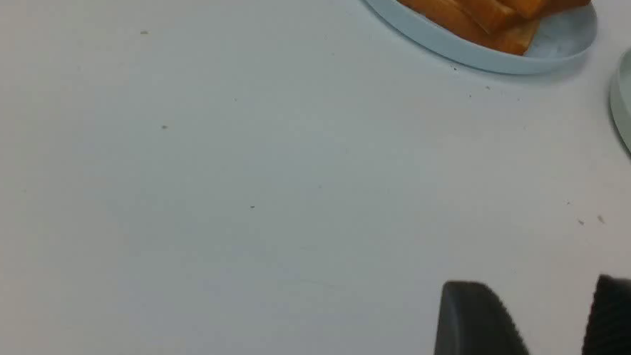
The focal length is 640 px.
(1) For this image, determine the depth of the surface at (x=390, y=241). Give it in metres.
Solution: About 0.282 metres.
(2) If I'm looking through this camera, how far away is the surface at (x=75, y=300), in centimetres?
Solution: It's 21.9 centimetres away.
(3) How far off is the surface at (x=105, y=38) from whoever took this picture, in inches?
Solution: It's about 12.2 inches away.
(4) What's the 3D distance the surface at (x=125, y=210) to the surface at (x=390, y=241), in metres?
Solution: About 0.113 metres apart.
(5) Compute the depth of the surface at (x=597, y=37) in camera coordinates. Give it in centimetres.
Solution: Its depth is about 47.7 centimetres.
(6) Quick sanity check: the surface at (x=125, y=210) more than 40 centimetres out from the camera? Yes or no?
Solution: No.
